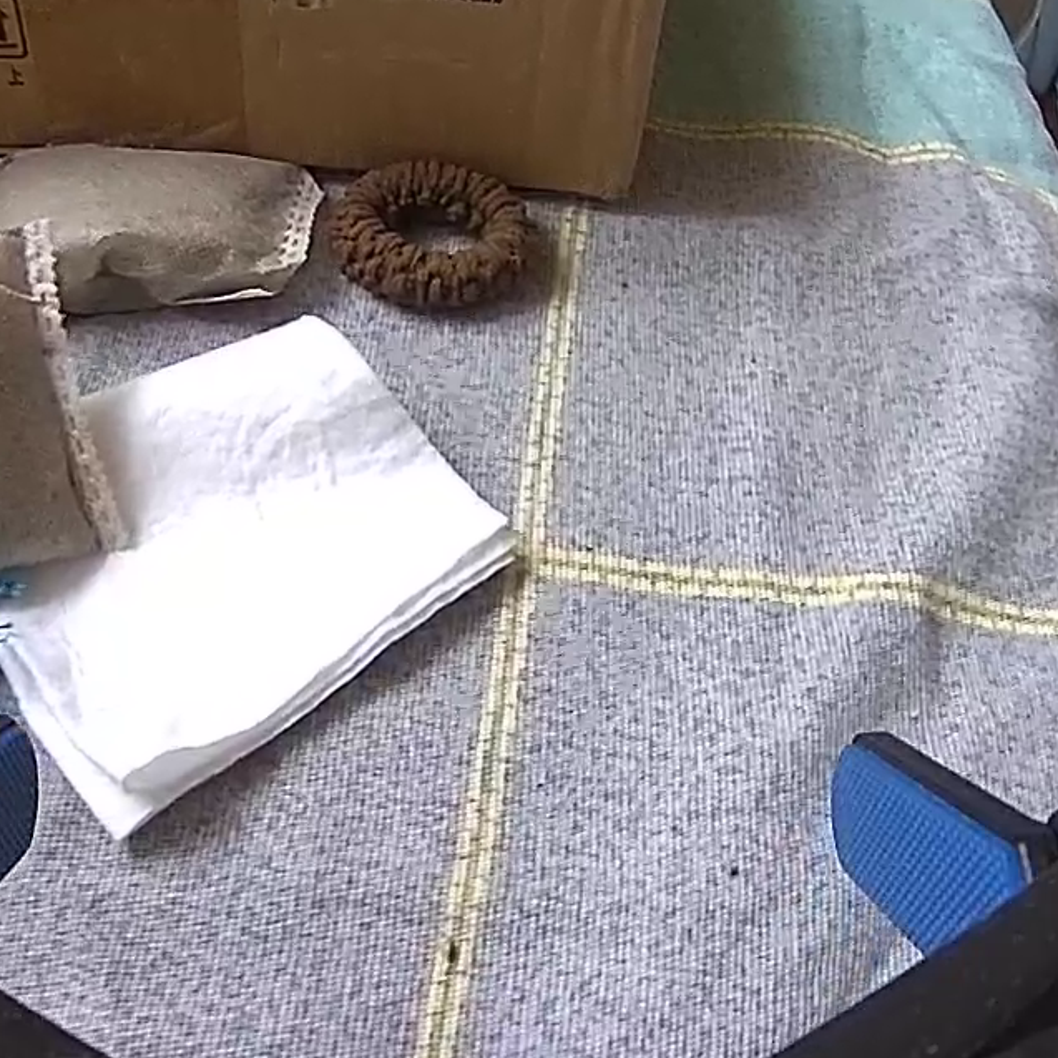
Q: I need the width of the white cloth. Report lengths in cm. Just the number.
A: 9.4
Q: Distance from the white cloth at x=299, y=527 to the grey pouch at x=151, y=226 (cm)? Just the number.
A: 8.1
